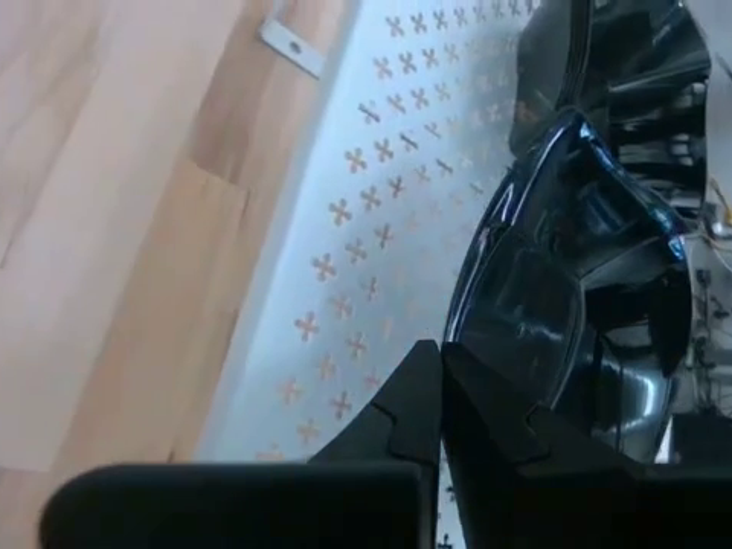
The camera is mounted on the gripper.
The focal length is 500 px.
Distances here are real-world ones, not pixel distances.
Report the point-to-point distance between the spot at (57, 380) and the spot at (635, 38).

Approx. 27.2cm.

Report the point-to-point distance between the spot at (401, 61) and the spot at (83, 464).

Approx. 20.5cm.

Report the point-to-point distance between the spot at (101, 407) and the spot at (633, 513).

Approx. 23.2cm.

what is distance of the spot at (83, 464) to the camera

Approx. 21.5cm.

